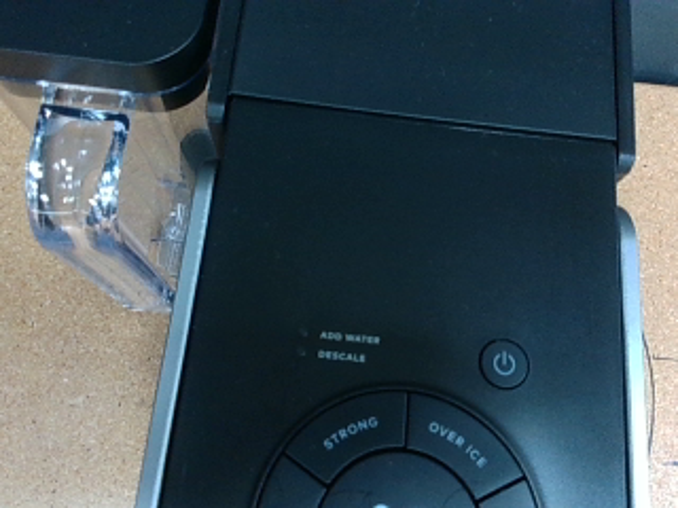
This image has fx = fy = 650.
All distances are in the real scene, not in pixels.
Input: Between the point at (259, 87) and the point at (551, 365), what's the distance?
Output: 10.6 cm.
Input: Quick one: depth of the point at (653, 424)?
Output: 46.4 cm.
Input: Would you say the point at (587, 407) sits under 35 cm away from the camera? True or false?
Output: True.
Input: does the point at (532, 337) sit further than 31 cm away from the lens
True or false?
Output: False.
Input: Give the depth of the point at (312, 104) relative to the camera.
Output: 17.9 cm.
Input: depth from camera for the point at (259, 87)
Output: 17.9 cm.
